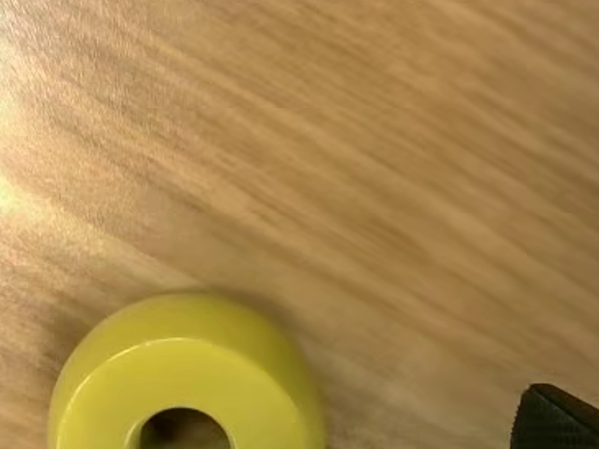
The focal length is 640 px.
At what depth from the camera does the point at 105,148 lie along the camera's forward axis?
115 mm

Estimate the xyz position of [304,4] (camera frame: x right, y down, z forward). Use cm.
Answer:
(0.1, -4.0, 11.4)

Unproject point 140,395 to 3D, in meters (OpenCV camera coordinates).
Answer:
(-0.026, 0.028, 0.103)

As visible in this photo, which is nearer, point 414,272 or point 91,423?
point 91,423

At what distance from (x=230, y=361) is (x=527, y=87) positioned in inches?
2.83

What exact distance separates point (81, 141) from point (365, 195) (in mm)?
54

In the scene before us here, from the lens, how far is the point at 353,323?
0.412 feet

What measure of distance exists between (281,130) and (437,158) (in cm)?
2.9

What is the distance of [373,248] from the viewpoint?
0.123 m

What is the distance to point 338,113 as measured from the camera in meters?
0.118

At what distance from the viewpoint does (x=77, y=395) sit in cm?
10.3

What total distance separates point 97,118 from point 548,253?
8.7 centimetres

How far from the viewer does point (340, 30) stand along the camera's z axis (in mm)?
115

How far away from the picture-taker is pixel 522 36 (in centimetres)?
11.9

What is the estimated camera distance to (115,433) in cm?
10.4

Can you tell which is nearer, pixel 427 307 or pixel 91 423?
pixel 91 423

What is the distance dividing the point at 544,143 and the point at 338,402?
2.43 inches

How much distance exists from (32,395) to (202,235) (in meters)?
0.048

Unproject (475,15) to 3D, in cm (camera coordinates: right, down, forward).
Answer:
(3.1, -3.7, 11.7)

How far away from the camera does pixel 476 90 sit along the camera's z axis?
0.120m
